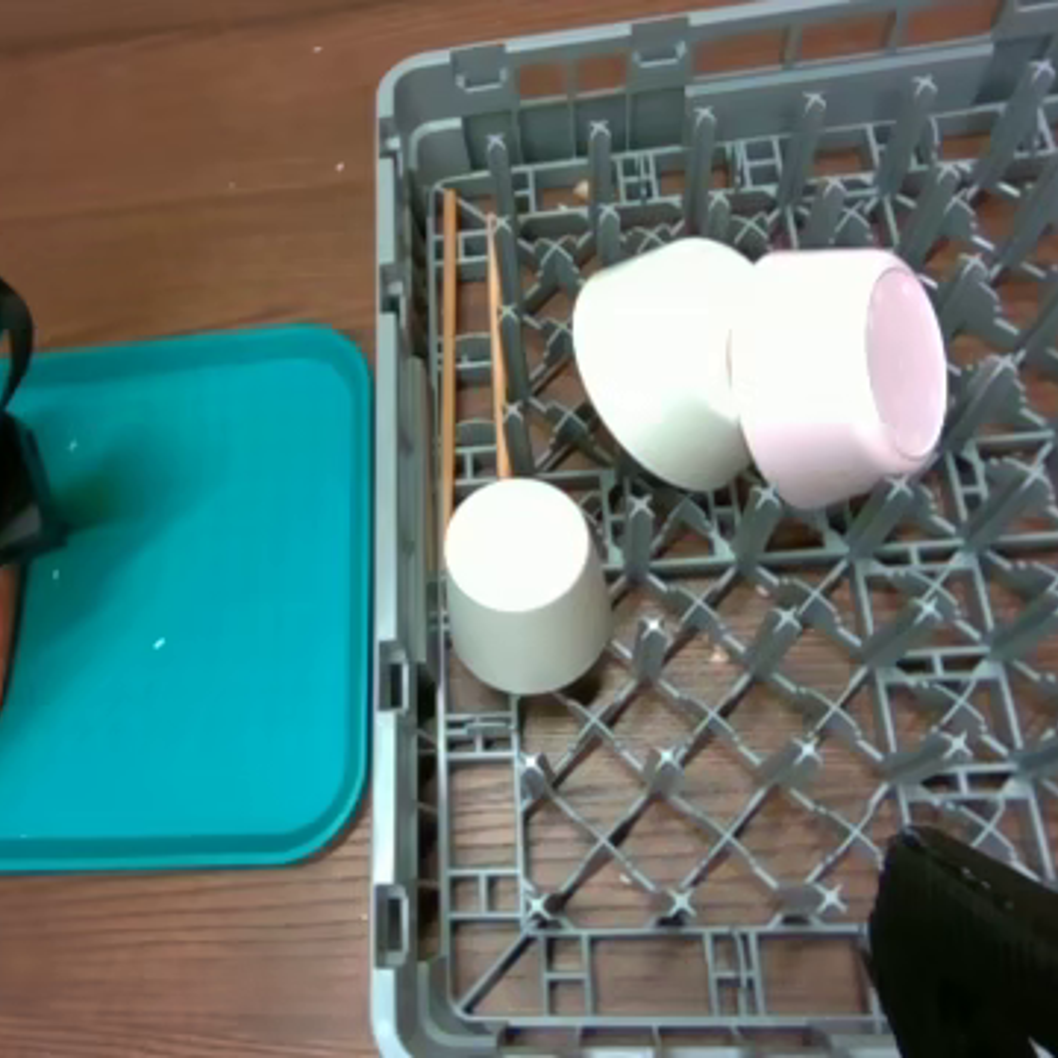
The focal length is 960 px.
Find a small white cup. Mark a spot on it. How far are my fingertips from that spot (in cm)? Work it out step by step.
Where the fingertips would meet: pixel (415, 875), depth ≈ 9.5 cm
Small white cup: pixel (527, 592), depth ≈ 36.3 cm
Ahead = object depth − fingertip depth = 36.3 − 9.5 = 26.8 cm
Right of the fingertips ≈ 4.2 cm
Down from the fingertips ≈ -0.9 cm
Distance = √(ahead² + right² + down²) = √(26.8² + 4.2² + (-0.9)²) = 27.1 cm
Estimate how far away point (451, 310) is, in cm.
54.3
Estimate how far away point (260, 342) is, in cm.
57.3
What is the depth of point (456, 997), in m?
0.42
